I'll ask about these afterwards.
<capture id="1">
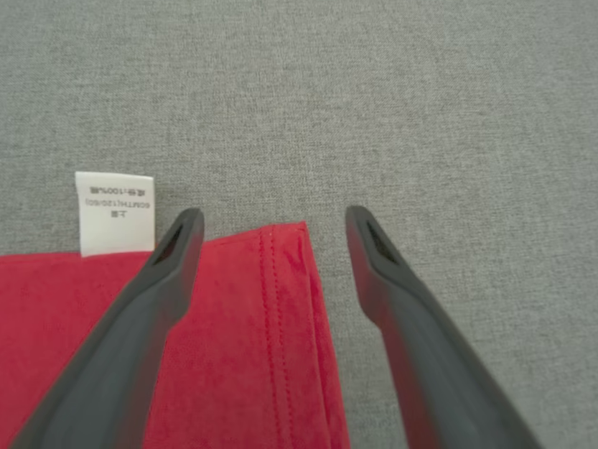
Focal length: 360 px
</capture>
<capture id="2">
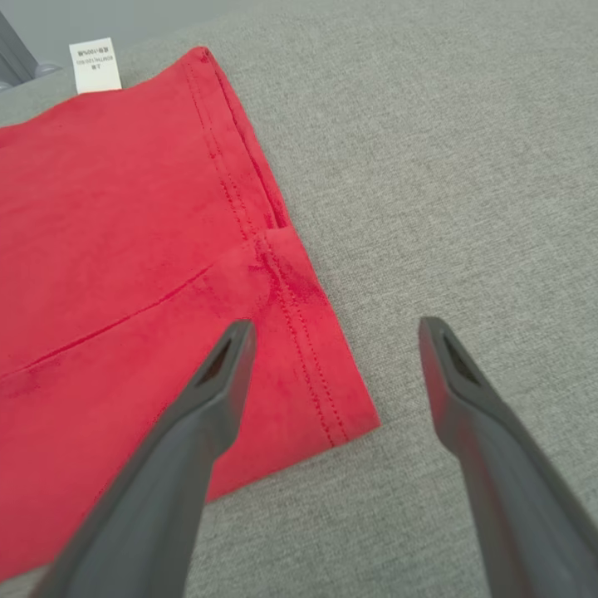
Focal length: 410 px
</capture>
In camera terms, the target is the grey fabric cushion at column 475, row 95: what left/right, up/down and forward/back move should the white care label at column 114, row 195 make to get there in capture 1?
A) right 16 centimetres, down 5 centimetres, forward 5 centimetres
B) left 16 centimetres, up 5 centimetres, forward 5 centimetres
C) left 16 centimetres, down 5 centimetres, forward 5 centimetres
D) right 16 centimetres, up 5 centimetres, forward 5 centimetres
D
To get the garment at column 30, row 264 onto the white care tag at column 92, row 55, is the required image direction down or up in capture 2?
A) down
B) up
B
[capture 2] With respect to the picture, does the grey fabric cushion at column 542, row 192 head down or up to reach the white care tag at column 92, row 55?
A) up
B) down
A
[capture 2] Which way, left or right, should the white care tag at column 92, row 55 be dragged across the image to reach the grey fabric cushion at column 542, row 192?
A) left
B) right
B
